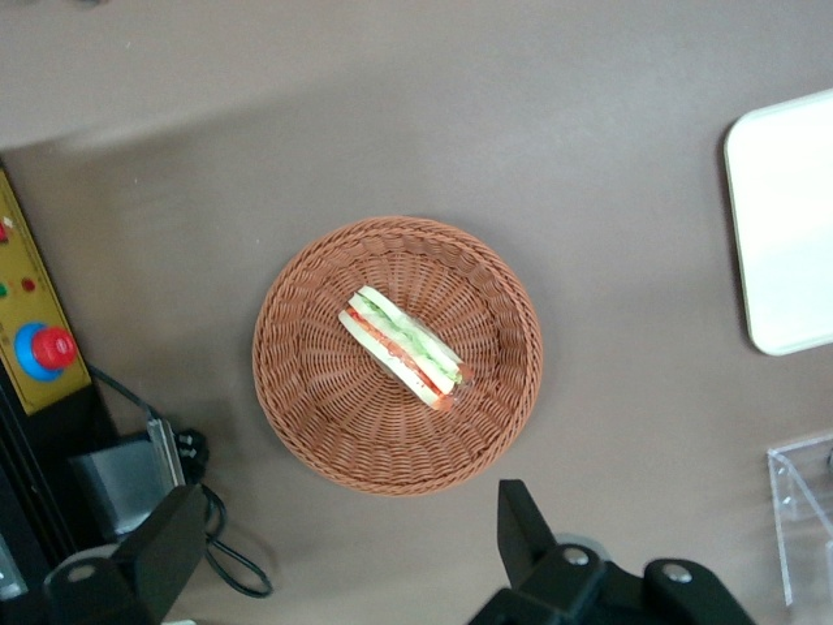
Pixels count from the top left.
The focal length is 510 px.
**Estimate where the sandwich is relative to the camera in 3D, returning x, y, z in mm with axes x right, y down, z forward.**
(-13, 27, 470)

